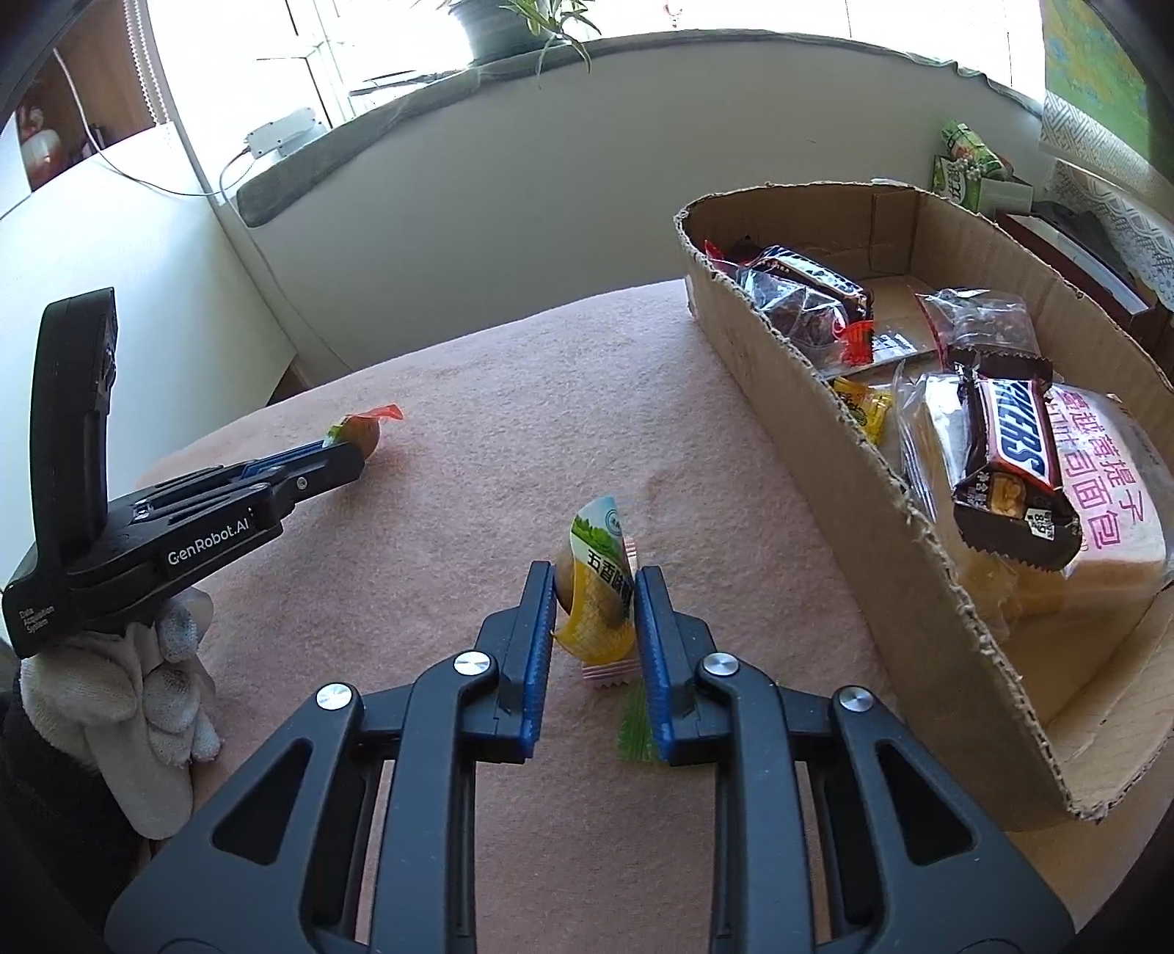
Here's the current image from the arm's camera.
How wide is the yellow packet, so I know how far to open the claw? Use meters.
About 0.019 meters, judging by the image.
What is the depth value of the box? Use meters.
The box sits about 0.090 meters away.
Give the depth of the yellow packet relative to the camera. Use meters.
Somewhere near 0.102 meters.
